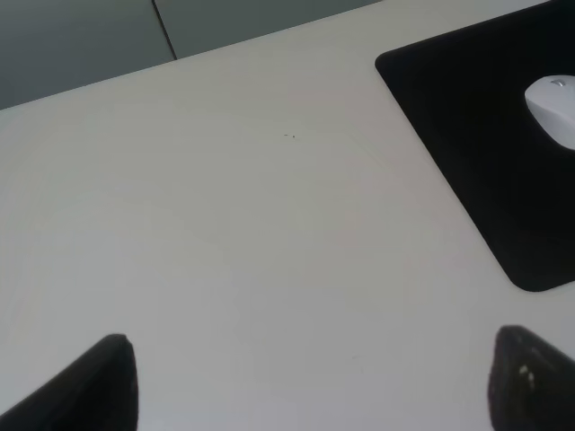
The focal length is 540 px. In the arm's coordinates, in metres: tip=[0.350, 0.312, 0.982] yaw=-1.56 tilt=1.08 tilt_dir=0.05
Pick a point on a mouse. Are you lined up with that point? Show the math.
Mouse: at (556, 108)
Where the gripper would land, going straight down: below the picture
Offset right in the picture: about 0.208 m
Offset up in the picture: about 0.310 m
Picture right, in the arm's axes = (cos(yaw), sin(yaw)) = (cos(-1.56), sin(-1.56)) = (0.011, -1.000)
Picture up, in the arm's axes = (-sin(yaw), cos(yaw)) = (1.000, 0.011)
Move = offset right * picture right + offset up * picture up = 0.208 * (0.011, -1.000) + 0.310 * (1.000, 0.011) = (0.312, -0.205) m
Goal = tip + move = (0.350, 0.312) + (0.312, -0.205) = (0.662, 0.107) m
Distance to move = sqrt(0.312^2 + (-0.205)^2) = 0.373 m
Lined up (within 0.02 m)? 0.373 >= 0.02, so no
